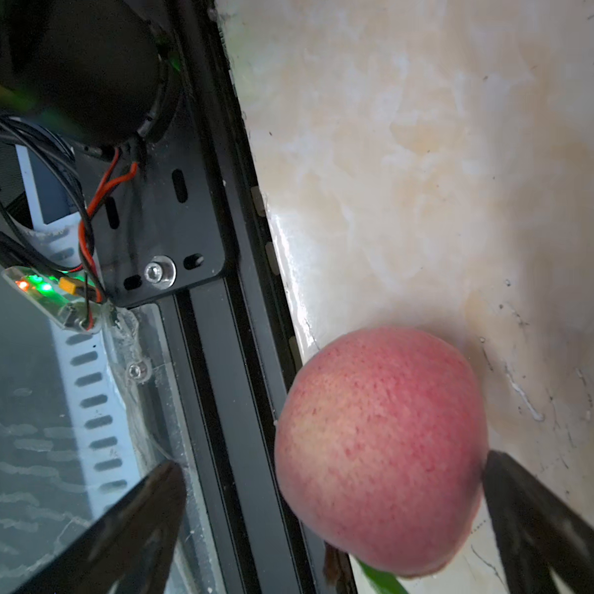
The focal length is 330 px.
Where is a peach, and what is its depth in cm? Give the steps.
Location: (381, 442)
Endpoints: (285, 406), (480, 480)
Size in the image = √((480 - 285)² + (480 - 406)²) = 209 px
True size ≈ 6.1 cm
Distance from the camera = focal length · true size / size in the image = 330 · 6.1 / 209 = 9.6 cm
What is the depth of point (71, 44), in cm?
11.1
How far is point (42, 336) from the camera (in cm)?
18.9
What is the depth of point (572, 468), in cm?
14.0
